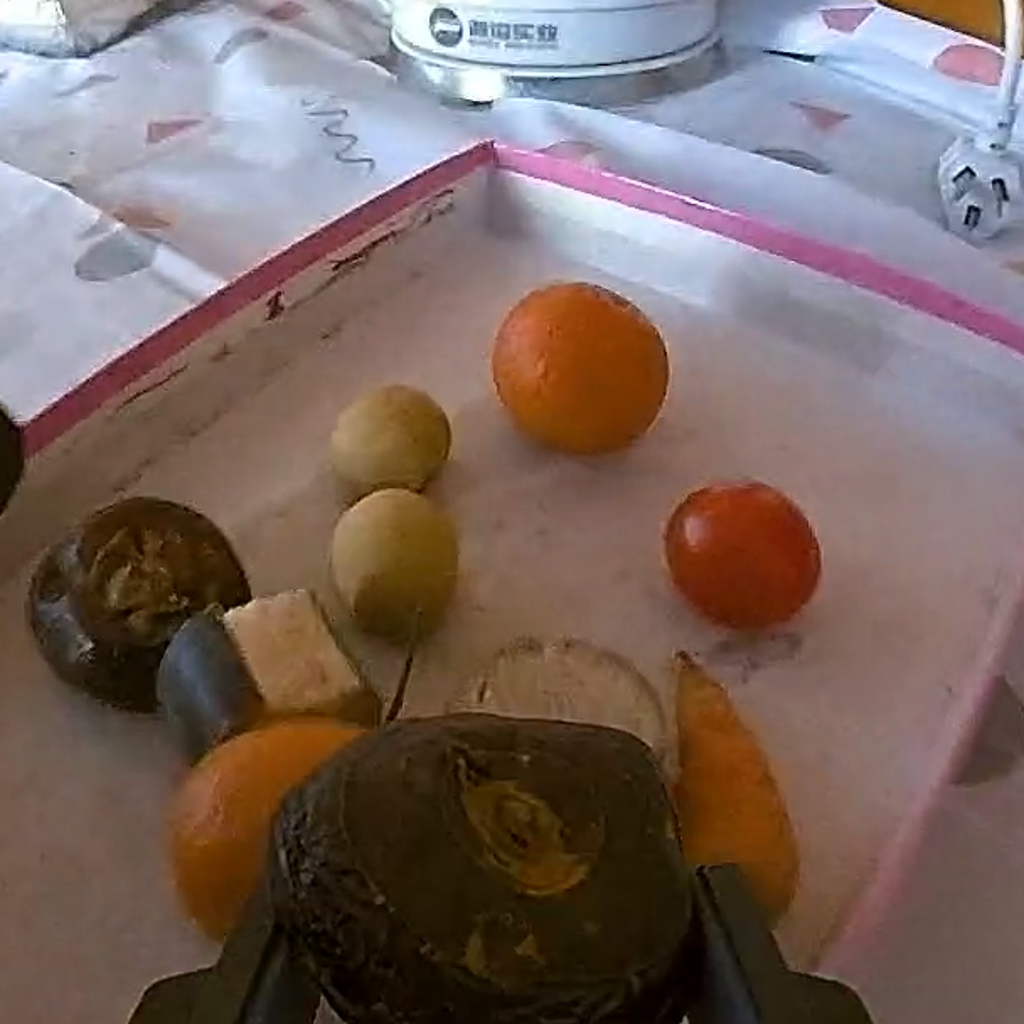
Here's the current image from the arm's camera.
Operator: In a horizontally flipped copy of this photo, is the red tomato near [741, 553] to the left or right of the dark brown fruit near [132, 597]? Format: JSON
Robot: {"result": "left"}
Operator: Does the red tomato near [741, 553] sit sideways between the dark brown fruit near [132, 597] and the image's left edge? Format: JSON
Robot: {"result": "no"}
